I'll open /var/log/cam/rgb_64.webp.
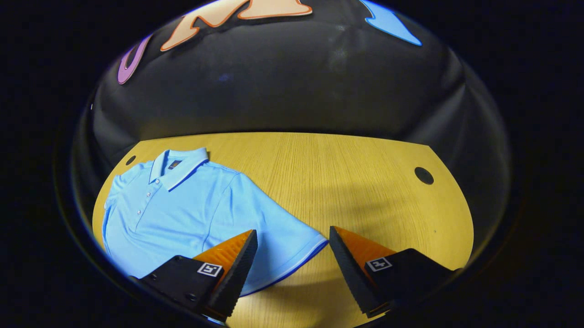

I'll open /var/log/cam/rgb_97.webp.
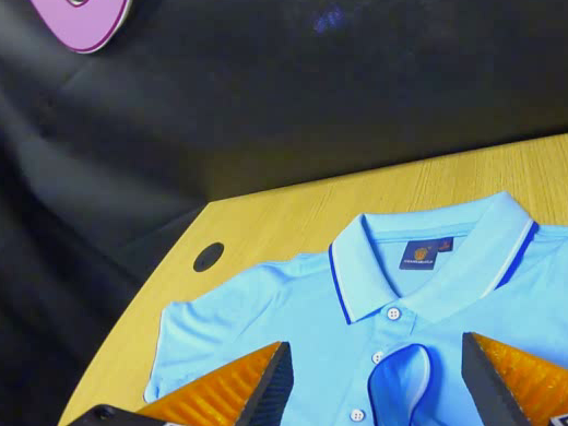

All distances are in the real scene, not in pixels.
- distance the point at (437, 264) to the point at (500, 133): 16.1 centimetres.
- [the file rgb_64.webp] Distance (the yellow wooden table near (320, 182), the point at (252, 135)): 19.8 centimetres.
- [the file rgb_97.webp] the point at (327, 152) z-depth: 38.4 centimetres.
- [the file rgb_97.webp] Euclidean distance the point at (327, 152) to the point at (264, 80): 11.5 centimetres.
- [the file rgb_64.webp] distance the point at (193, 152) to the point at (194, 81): 19.7 centimetres.
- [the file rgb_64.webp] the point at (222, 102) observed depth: 27.8 centimetres.
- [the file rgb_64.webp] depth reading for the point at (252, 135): 31.7 centimetres.
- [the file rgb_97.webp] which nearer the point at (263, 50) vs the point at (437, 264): The point at (437, 264).
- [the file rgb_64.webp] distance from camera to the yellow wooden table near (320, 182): 21.6 centimetres.
